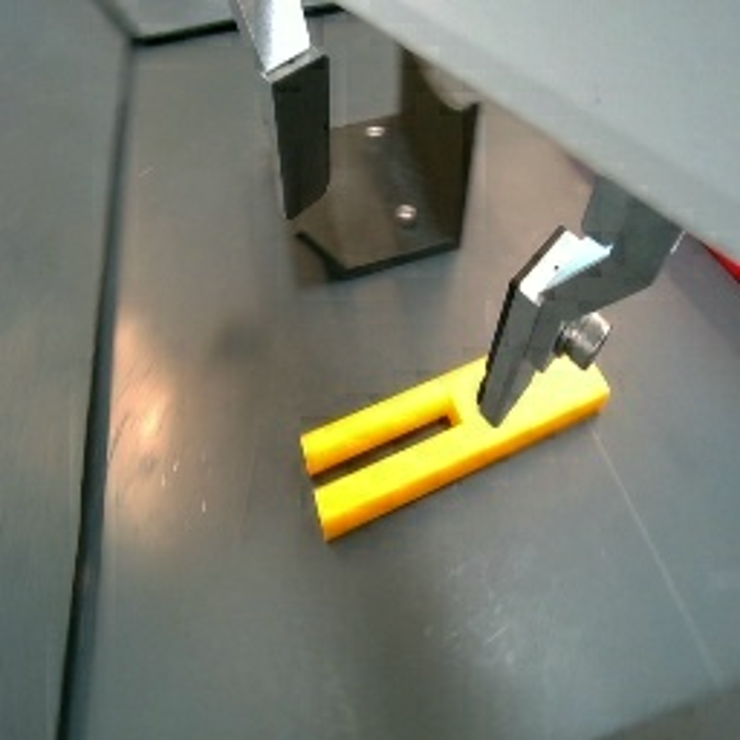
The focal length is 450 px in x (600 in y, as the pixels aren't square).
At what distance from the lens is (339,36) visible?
440mm

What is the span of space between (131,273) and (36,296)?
2.39 inches

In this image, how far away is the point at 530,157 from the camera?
340 mm

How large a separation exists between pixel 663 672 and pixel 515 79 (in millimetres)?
192

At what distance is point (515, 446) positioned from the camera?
8.62 inches

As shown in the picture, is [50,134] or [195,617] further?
[50,134]

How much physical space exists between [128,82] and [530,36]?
44.7 cm

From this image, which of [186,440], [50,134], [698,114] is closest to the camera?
[698,114]

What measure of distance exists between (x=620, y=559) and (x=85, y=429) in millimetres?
259

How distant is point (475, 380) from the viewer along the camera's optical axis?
0.229 m

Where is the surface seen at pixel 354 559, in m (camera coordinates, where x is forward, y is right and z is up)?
(0.204, -0.003, -0.063)

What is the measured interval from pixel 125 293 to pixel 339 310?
0.137 m

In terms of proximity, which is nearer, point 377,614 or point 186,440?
point 377,614

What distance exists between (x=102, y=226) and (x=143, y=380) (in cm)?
10.2

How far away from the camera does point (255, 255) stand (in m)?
0.297

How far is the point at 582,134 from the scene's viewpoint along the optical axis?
0.065 metres

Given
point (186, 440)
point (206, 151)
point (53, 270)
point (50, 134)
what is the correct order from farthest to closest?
point (206, 151)
point (50, 134)
point (53, 270)
point (186, 440)

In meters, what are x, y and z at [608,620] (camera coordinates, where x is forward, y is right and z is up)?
(0.188, 0.104, -0.078)

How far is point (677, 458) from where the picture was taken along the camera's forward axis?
8.73 inches

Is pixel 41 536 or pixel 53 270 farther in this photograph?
pixel 53 270

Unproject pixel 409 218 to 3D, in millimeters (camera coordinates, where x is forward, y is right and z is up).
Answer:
(292, 31, 75)

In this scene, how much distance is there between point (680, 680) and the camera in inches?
6.98

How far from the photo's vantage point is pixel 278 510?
21.5 centimetres
